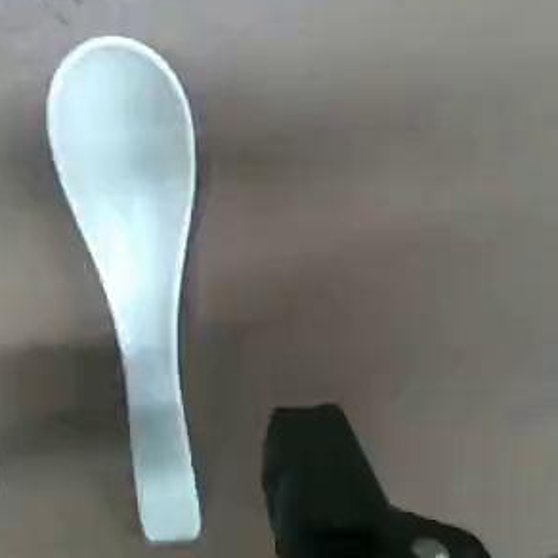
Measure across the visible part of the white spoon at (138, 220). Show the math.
Actual span ≈ 14.3 cm
Opposite edges: (102, 37), (200, 528)
Apparent span = √((200 − 102)² + (528 − 37)²) = 501 px
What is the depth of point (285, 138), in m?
0.197
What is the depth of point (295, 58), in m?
0.193
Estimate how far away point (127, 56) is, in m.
0.188
